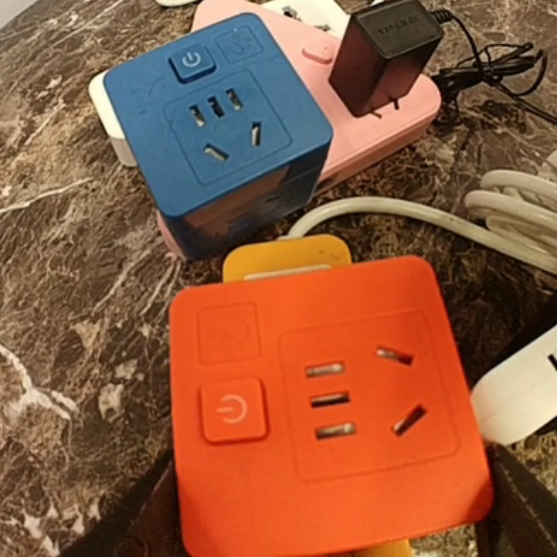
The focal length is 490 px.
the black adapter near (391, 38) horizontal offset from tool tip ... 2.2 cm to the right
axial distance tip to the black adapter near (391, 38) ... 13.3 cm
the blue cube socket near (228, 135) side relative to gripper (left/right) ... Left
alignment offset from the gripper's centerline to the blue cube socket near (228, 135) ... 3.3 cm to the left / 5.2 cm up
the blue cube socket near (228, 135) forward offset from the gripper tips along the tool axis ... 7.9 cm
